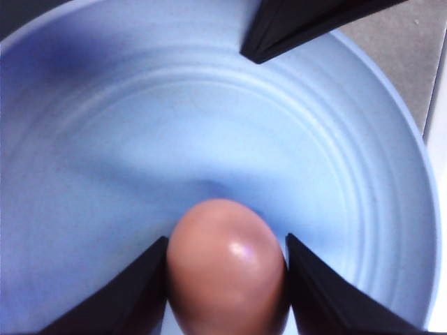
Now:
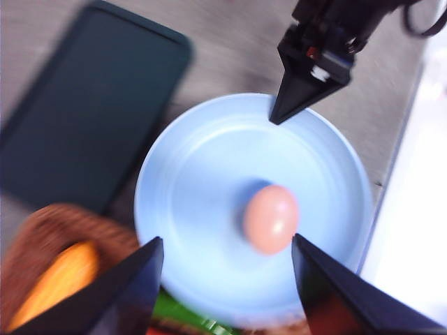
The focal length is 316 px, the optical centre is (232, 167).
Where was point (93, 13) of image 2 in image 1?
out of view
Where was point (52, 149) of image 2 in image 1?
out of view
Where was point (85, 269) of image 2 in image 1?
out of view
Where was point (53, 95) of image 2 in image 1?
out of view
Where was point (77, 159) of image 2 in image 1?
out of view
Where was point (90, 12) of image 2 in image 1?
out of view
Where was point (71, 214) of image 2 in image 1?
out of view
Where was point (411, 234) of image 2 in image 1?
out of view
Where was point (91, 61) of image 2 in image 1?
out of view
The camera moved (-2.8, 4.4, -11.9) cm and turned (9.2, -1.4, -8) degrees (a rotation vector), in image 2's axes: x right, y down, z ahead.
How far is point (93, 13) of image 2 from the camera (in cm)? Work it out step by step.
In image 1: out of view, so can't triangulate
Depth ≈ 42.2 cm
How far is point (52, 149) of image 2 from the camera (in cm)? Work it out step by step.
In image 1: out of view, so can't triangulate
Depth ≈ 37.7 cm
